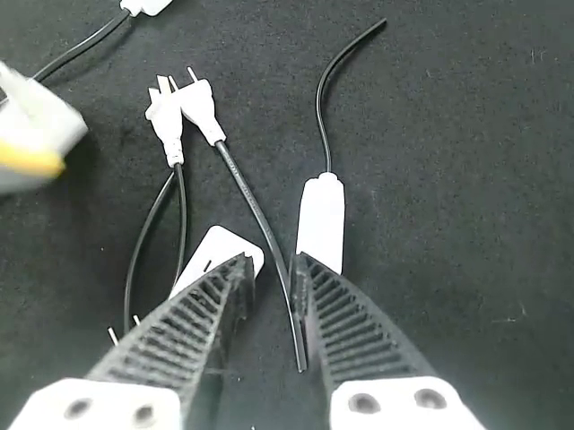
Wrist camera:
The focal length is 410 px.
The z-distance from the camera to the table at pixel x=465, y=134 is 0.23 meters.
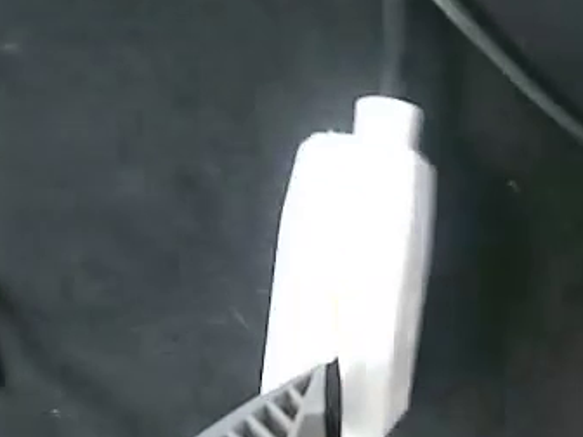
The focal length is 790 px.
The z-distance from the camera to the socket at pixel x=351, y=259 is 0.13 meters.
